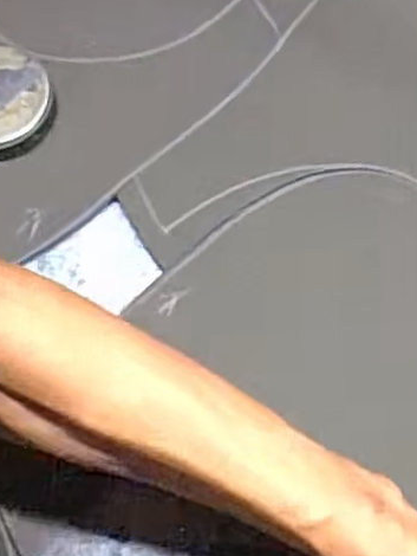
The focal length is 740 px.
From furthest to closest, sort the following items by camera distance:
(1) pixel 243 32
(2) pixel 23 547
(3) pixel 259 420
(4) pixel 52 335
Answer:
(1) pixel 243 32 → (2) pixel 23 547 → (3) pixel 259 420 → (4) pixel 52 335

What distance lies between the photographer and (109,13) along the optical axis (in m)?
0.65

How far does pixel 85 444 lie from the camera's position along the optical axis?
0.34 meters

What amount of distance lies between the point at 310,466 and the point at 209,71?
17.37 inches

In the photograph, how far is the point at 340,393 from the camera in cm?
50.5

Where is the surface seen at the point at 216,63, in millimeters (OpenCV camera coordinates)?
(8, -199, 681)

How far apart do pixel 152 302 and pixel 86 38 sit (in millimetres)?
318

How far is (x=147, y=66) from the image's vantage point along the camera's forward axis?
2.306ft

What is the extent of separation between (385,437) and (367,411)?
0.03 meters

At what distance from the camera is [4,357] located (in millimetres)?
316

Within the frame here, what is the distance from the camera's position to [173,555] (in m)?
0.43

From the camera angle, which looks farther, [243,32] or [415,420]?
[243,32]

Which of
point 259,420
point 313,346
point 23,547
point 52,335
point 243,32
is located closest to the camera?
point 52,335

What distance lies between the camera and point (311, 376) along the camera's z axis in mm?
500

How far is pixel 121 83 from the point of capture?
0.73m

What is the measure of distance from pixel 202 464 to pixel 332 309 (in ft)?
0.54

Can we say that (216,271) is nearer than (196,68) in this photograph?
Yes

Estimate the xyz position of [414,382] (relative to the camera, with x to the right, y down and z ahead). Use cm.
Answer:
(13.7, 7.0, 49.2)

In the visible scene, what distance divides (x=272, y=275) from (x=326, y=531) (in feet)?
0.53

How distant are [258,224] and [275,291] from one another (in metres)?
0.04

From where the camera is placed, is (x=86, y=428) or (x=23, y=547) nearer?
(x=86, y=428)

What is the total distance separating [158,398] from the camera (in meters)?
0.33

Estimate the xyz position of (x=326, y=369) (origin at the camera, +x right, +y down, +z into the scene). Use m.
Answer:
(0.079, 0.061, 0.493)
